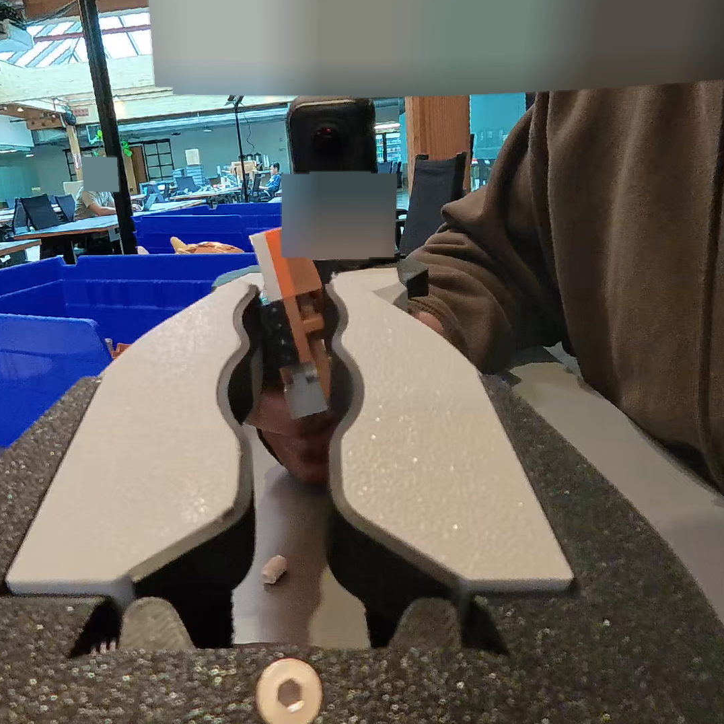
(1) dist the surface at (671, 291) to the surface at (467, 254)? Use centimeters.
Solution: approx. 16.4 centimeters
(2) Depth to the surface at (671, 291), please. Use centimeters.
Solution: approx. 29.3 centimeters
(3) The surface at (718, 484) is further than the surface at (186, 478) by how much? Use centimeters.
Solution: approx. 21.3 centimeters
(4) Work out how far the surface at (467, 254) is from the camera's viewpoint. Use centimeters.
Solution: approx. 43.1 centimeters
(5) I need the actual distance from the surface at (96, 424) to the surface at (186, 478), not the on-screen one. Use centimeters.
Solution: approx. 2.0 centimeters
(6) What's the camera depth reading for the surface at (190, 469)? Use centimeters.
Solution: approx. 7.6 centimeters
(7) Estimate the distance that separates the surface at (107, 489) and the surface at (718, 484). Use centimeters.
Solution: approx. 29.7 centimeters
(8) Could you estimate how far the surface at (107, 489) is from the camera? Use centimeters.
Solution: approx. 7.2 centimeters
